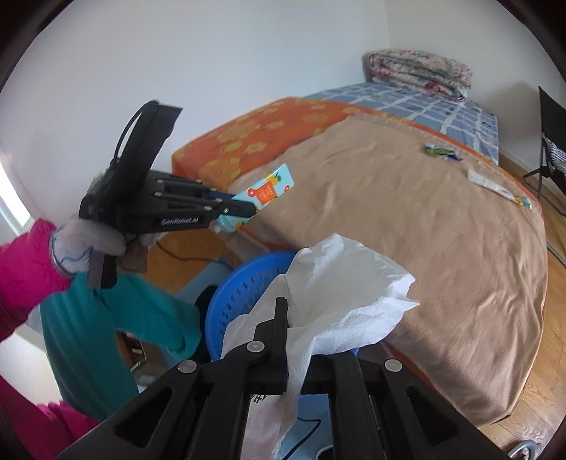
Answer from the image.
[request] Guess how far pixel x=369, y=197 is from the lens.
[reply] approx. 355 mm
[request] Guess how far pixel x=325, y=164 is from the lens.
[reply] approx. 433 mm
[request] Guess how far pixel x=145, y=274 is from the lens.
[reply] approx. 790 mm
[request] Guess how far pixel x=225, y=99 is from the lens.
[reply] approx. 763 mm
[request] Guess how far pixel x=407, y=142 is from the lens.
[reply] approx. 451 mm
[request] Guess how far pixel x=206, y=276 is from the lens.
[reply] approx. 702 mm
